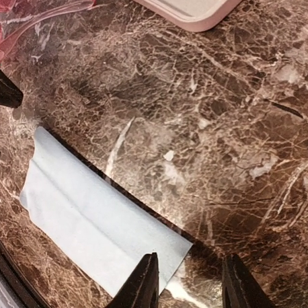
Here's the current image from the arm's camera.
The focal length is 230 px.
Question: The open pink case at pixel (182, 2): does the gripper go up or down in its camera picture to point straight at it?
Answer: up

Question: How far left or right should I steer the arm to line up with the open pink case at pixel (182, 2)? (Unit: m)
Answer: 0.005 metres left

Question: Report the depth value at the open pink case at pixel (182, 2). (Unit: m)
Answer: 0.123 metres

